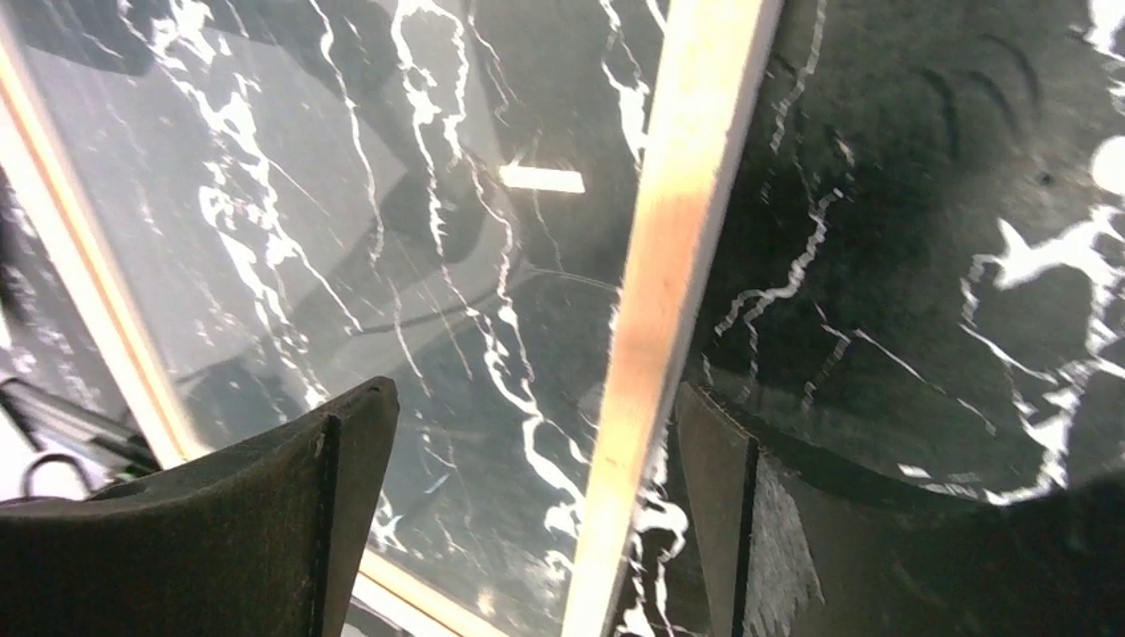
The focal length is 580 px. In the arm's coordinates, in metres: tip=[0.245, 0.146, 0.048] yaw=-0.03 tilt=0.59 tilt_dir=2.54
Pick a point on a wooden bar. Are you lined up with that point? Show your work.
Wooden bar: pixel (721, 29)
Where the gripper would land: (594, 326)
Error right in the picture ≈ 0.029 m
Error up in the picture ≈ 0.084 m
Picture right, in the arm's axes = (cos(yaw), sin(yaw)) = (cos(-0.03), sin(-0.03)) = (1.000, -0.030)
Picture up, in the arm's axes = (-sin(yaw), cos(yaw)) = (0.030, 1.000)
Move = error right × picture right + error up × picture up = 0.029 × (1.000, -0.030) + 0.084 × (0.030, 1.000) = (0.032, 0.083) m
Goal = tip + move = (0.245, 0.146) + (0.032, 0.083) = (0.277, 0.229) m
Distance to move = √(0.032² + 0.083²) = 0.089 m
Lined up (within 0.02 m)? 0.089 ≥ 0.02, so no
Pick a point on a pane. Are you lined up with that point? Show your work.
Pane: pixel (357, 159)
Where the gripper would land: (594, 326)
Error right in the picture ≈ -0.086 m
Error up in the picture ≈ 0.039 m
Picture right, in the arm's axes = (cos(yaw), sin(yaw)) = (cos(-0.03), sin(-0.03)) = (1.000, -0.030)
Picture up, in the arm's axes = (-sin(yaw), cos(yaw)) = (0.030, 1.000)
Move = error right × picture right + error up × picture up = -0.086 × (1.000, -0.030) + 0.039 × (0.030, 1.000) = (-0.085, 0.042) m
Goal = tip + move = (0.245, 0.146) + (-0.085, 0.042) = (0.160, 0.188) m
Distance to move = √((-0.085)² + 0.042²) = 0.095 m
Lined up (within 0.02 m)? 0.095 ≥ 0.02, so no
